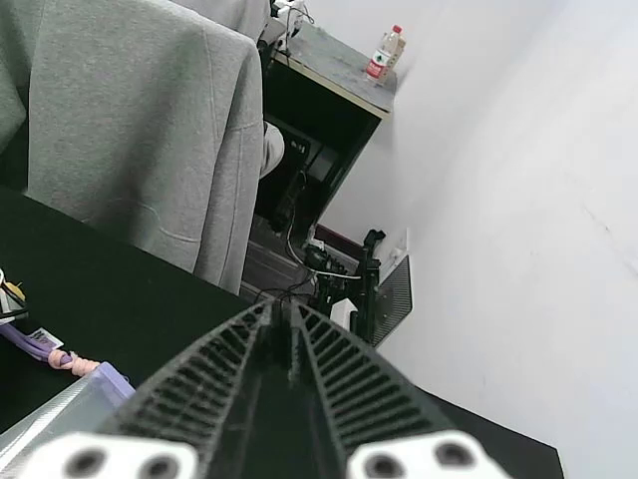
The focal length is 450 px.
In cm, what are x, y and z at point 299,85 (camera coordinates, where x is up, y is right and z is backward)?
(49.1, -4.5, -149.3)

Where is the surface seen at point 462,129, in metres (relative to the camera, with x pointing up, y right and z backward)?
(0.365, 0.519, -1.580)

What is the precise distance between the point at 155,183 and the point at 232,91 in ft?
0.61

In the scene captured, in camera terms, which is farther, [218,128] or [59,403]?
[218,128]

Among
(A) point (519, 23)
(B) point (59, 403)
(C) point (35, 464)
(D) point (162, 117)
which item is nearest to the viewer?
(C) point (35, 464)

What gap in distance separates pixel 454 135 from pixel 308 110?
0.52 meters

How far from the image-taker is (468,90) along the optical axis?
151.6cm

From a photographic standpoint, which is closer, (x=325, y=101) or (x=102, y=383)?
(x=102, y=383)

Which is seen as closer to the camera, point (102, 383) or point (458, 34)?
point (102, 383)

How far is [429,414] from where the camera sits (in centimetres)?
8.8

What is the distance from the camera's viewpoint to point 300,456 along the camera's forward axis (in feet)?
1.52

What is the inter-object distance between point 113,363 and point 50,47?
0.41 meters

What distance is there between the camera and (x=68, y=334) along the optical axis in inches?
17.66

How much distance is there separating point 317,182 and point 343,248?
341 millimetres

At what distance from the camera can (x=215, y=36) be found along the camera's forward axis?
1.936 feet

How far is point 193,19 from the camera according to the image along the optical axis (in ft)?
1.91

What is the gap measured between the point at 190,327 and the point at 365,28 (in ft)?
4.47

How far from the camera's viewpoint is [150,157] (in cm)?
66.6

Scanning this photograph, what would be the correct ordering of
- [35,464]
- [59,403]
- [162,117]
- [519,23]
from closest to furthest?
[35,464], [59,403], [162,117], [519,23]

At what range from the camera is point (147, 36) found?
1.902 ft

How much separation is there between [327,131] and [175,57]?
3.460 ft

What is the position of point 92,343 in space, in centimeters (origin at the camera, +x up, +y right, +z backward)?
(-10.9, -22.0, -45.3)

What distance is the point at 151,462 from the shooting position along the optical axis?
0.08 meters
